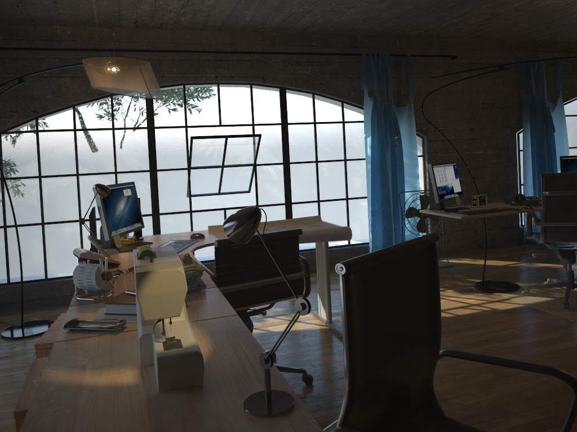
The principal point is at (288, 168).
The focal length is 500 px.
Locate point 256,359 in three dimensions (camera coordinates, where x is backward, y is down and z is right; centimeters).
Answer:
(-125, 48, -8)

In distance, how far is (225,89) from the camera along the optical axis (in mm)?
19173

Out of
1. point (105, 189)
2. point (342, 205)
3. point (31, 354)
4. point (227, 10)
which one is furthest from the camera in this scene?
point (342, 205)

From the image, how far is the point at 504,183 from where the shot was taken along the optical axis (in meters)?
6.03

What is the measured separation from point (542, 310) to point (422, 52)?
10.2 ft

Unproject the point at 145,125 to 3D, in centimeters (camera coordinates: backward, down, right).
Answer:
(-1924, -165, -555)

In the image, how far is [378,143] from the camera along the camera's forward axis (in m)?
5.33

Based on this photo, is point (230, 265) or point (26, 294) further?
point (26, 294)

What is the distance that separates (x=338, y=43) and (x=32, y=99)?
9.98 ft

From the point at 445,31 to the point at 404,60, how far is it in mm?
525

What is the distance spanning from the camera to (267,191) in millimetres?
16949

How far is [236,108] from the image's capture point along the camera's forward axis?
1898 cm

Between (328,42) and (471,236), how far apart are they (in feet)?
9.28

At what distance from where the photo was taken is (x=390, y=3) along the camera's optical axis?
14.1 ft

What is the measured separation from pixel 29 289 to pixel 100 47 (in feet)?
7.48

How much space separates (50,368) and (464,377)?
7.21 ft

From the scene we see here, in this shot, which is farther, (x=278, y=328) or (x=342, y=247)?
(x=342, y=247)

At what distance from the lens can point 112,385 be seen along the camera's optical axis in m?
1.14

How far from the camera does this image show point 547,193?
3.77 m

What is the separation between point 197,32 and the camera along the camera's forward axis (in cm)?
487

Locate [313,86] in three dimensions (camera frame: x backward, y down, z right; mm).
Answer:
(-5252, -855, 265)

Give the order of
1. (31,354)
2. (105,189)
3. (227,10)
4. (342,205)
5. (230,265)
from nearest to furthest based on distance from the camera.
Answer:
1. (230,265)
2. (105,189)
3. (31,354)
4. (227,10)
5. (342,205)
